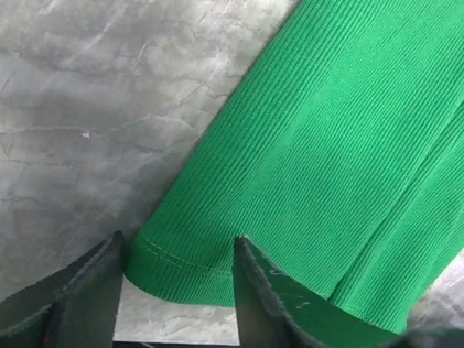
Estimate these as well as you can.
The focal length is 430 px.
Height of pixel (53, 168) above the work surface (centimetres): 0
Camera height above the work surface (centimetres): 12
